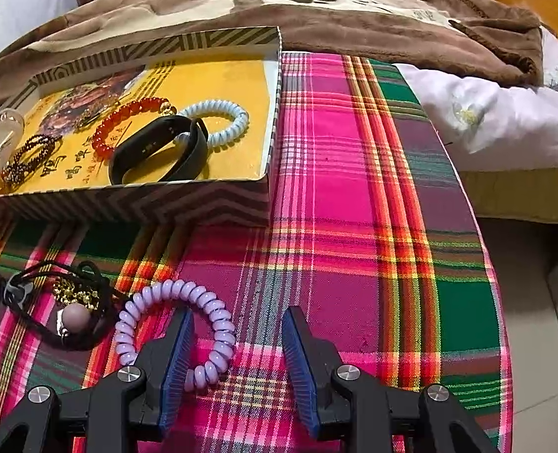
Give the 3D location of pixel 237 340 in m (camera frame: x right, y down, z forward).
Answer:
(-0.017, 0.048, 0.123)

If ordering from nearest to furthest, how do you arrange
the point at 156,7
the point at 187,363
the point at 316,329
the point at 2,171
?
the point at 187,363
the point at 316,329
the point at 2,171
the point at 156,7

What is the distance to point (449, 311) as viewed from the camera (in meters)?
0.128

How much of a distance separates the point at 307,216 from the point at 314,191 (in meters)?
0.019

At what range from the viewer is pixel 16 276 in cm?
13.0

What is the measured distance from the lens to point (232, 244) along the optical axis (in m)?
0.152

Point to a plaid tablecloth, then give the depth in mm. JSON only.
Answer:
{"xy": [362, 214], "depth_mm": 163}

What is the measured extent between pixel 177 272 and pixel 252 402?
0.236 ft

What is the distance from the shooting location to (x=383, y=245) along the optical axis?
151 millimetres

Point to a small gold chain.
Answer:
(76, 291)

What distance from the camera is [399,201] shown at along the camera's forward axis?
16.8 cm

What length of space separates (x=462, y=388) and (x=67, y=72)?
1.552 feet

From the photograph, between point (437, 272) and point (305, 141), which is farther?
point (305, 141)

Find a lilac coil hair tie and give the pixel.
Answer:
(224,325)

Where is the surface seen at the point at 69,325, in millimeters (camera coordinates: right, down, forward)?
(-97, 46, 113)

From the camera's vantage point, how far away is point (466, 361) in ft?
0.368

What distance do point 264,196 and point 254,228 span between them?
0.089 ft

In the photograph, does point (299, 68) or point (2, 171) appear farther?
point (299, 68)

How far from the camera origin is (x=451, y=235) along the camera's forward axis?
154 millimetres

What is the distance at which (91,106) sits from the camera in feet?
0.805
